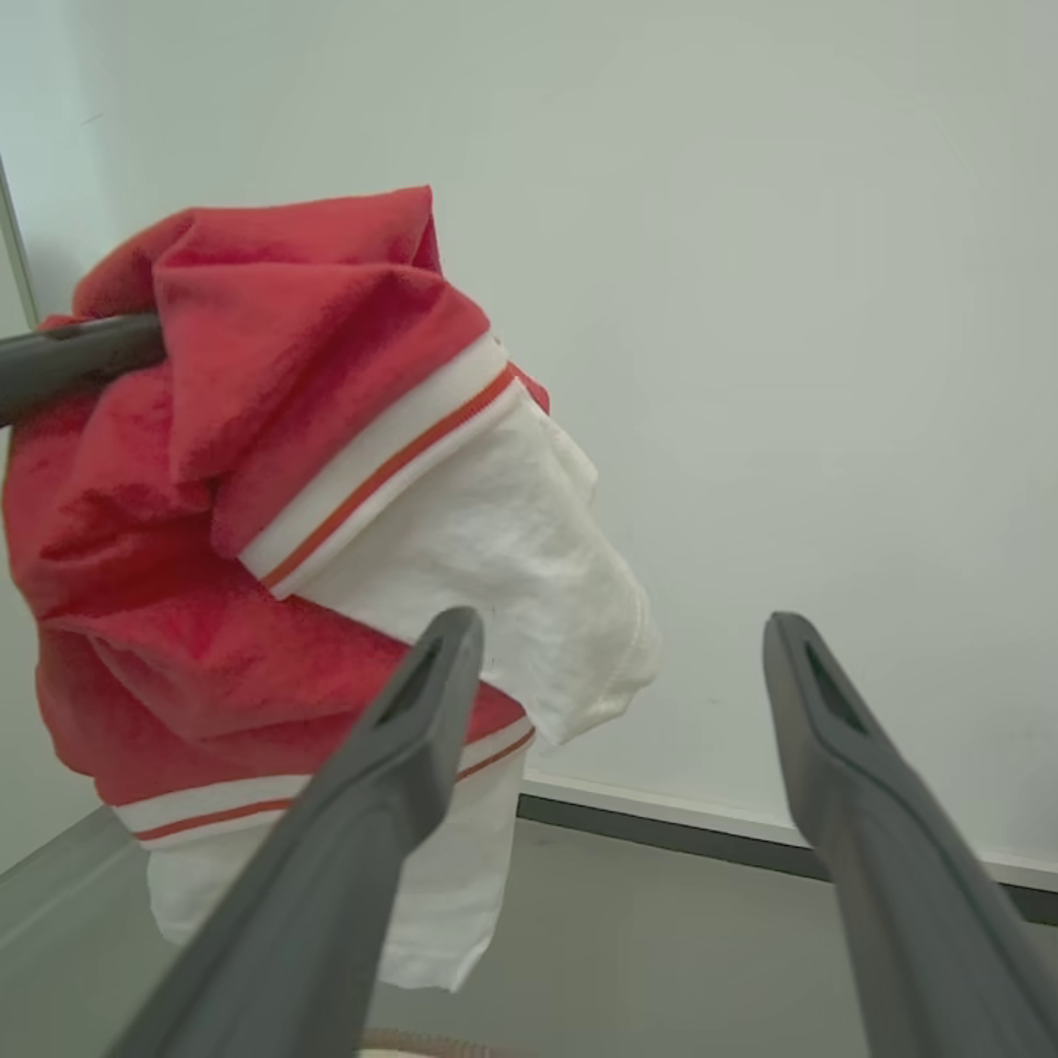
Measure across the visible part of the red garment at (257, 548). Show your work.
Real size ≈ 14.8 cm
Edge pixels: (226, 211), (278, 772)
Size in pixels = √((278 − 226)² + (772 − 211)²) = 563 px
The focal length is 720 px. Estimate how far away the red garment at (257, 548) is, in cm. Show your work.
Depth = focal length × real size / size in pixels = 720 × 14.8 / 563 = 18.9 cm
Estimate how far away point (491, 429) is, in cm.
17.5
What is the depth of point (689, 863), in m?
0.82
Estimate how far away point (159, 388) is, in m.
0.17
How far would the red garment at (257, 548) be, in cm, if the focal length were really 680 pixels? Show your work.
Depth = focal length × real size / size in pixels = 680 × 14.8 / 563 = 17.9 cm
